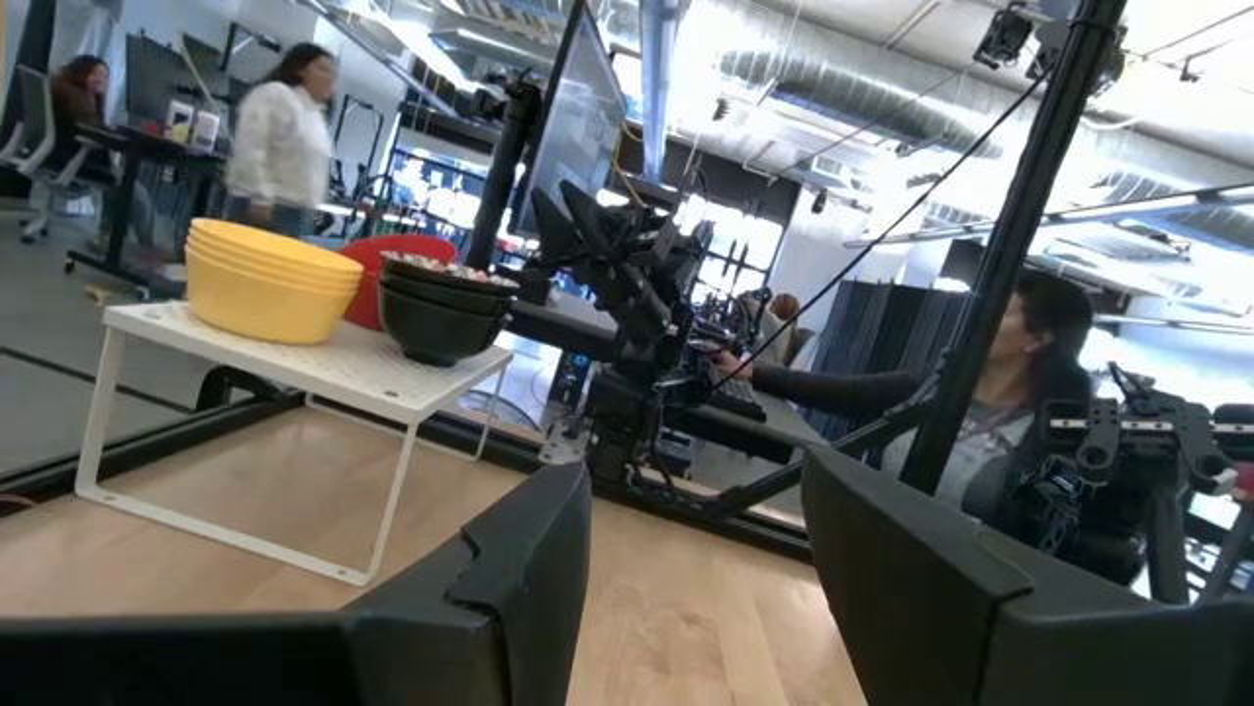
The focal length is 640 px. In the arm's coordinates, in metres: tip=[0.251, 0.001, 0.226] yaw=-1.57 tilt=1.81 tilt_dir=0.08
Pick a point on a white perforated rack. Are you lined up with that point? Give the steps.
White perforated rack: pixel (355, 371)
Where the gripper would land if it went straight down: below the image
Offset right in the image ≈ -0.195 m
Offset up in the image ≈ 0.343 m
Image right, in the arm's axes = (cos(yaw), sin(yaw)) = (cos(-1.57), sin(-1.57)) = (0.001, -1.000)
Image up, in the arm's axes = (-sin(yaw), cos(yaw)) = (1.000, 0.001)
Move = offset right * image right + offset up * image up = -0.195 * (0.001, -1.000) + 0.343 * (1.000, 0.001) = (0.343, 0.195) m
New position = tip + move = (0.251, 0.001) + (0.343, 0.195) = (0.594, 0.196) m
Length of the move = sqrt(0.343^2 + 0.195^2) = 0.395 m
Lined up (within 0.02 m)? 0.395 >= 0.02, so no
